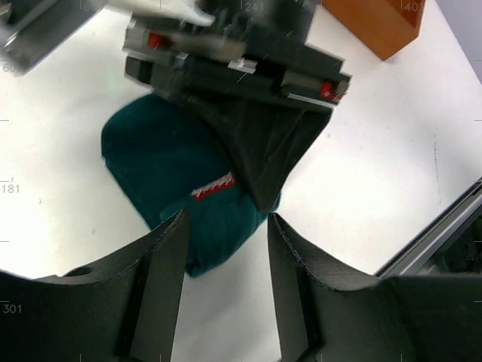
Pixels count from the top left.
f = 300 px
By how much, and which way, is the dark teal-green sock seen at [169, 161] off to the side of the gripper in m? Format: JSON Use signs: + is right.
{"right_m": -0.044}
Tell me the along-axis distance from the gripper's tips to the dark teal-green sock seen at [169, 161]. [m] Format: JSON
{"result_m": 0.060}
